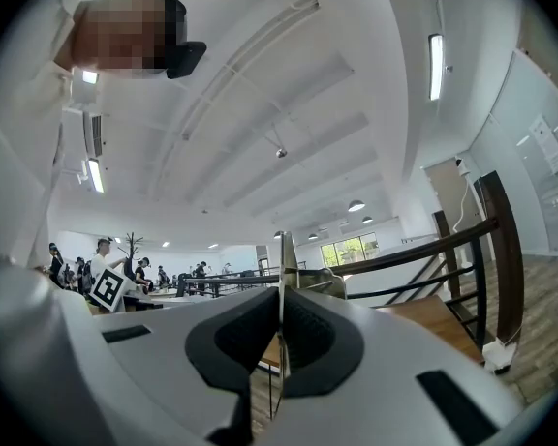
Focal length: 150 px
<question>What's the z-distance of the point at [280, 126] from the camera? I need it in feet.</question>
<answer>About 8.9 ft</answer>
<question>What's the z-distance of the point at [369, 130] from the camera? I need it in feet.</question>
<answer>About 9.1 ft</answer>
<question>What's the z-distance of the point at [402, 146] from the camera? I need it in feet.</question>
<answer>About 4.8 ft</answer>
